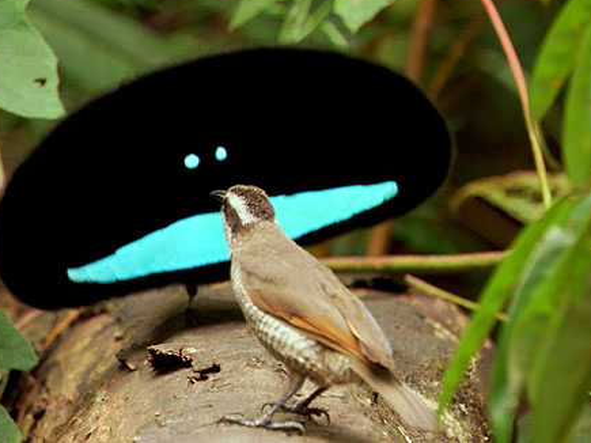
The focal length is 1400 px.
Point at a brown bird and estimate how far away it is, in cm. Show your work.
Location: (305, 315)
Opposite edges: (215, 190), (427, 430)
Size in the image = sqrt((427 - 215)^2 + (430 - 190)^2) = 320 px
Actual size: about 21.0 cm
Depth = focal length * actual size / size in the image = 1400 * 21.0 / 320 = 91.9 cm
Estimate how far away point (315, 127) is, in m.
1.079
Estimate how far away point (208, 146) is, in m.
1.056
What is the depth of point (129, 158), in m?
1.040
